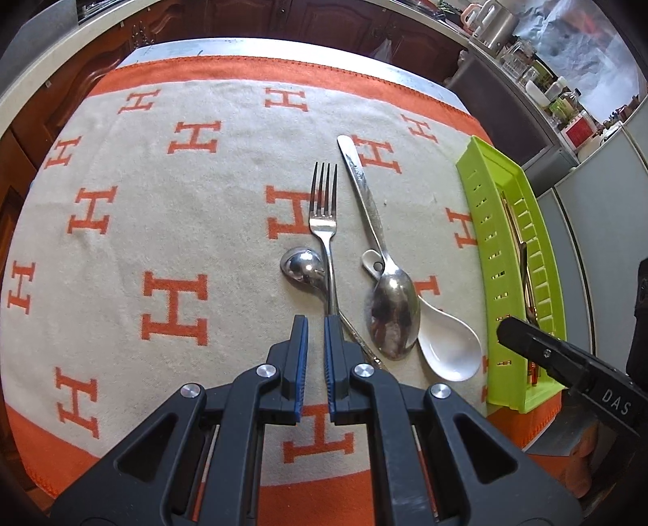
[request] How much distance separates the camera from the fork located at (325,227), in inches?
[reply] 7.2 in.
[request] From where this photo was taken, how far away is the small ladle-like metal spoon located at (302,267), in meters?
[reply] 0.164 m.
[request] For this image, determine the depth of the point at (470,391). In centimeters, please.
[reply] 16.1 cm.
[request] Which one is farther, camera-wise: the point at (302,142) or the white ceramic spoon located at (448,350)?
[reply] The point at (302,142).
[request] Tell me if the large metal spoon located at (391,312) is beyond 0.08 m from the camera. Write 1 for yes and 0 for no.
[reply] 1
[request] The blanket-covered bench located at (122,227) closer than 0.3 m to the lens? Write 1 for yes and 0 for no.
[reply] 1
